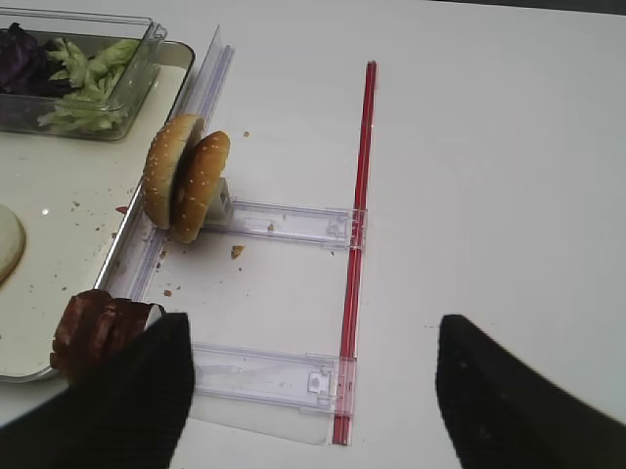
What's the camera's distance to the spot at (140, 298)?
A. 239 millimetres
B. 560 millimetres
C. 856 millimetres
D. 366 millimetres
D.
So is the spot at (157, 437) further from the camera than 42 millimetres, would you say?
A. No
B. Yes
B.
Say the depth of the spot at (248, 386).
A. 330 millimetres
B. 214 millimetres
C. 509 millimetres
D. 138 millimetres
A.
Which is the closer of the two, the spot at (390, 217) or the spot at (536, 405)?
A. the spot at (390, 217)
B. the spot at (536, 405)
B.
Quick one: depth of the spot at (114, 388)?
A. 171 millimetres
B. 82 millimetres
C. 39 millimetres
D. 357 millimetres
B.
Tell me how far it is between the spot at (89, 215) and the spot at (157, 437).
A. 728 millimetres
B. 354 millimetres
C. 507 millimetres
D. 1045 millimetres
B.
